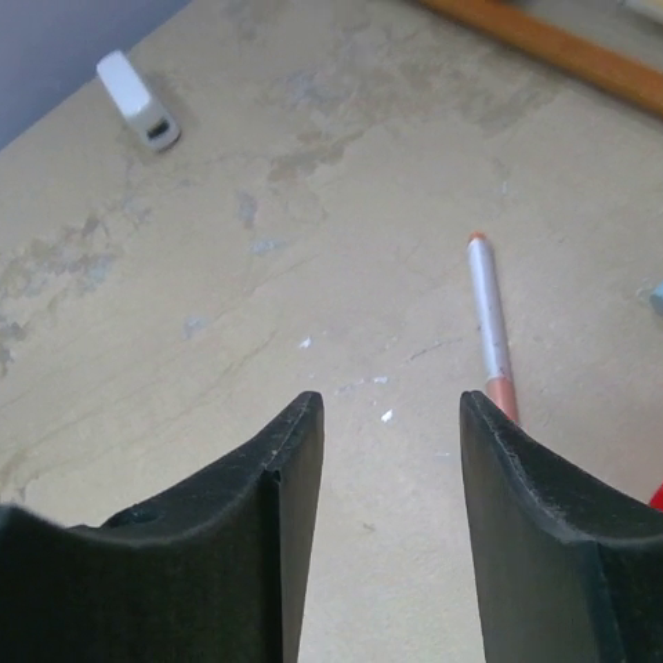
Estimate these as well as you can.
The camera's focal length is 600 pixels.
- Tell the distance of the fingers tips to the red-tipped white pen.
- 0.171 meters
